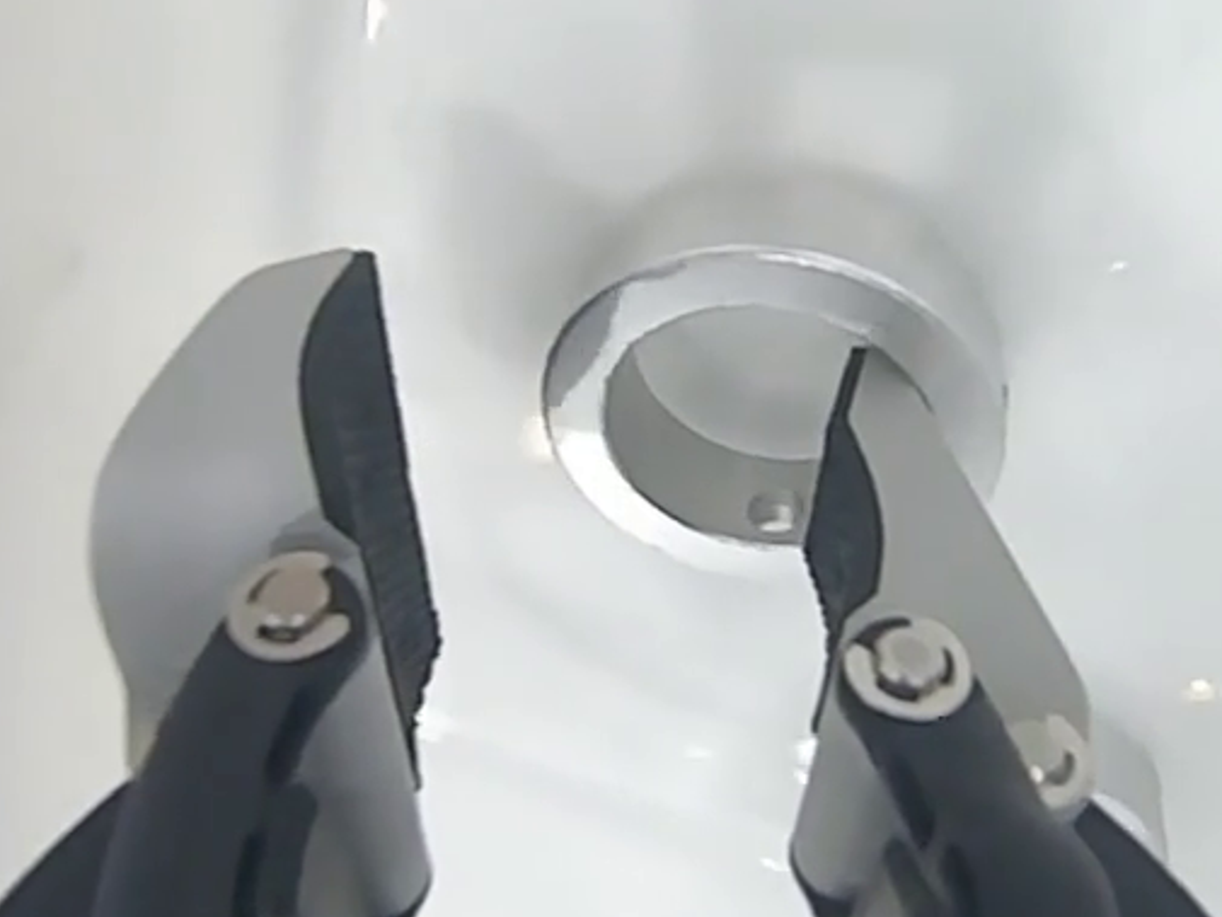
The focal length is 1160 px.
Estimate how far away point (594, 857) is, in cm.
23.1
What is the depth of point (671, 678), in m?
0.185
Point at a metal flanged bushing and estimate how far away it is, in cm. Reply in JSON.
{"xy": [816, 264], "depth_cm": 12.1}
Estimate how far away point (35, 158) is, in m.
0.146
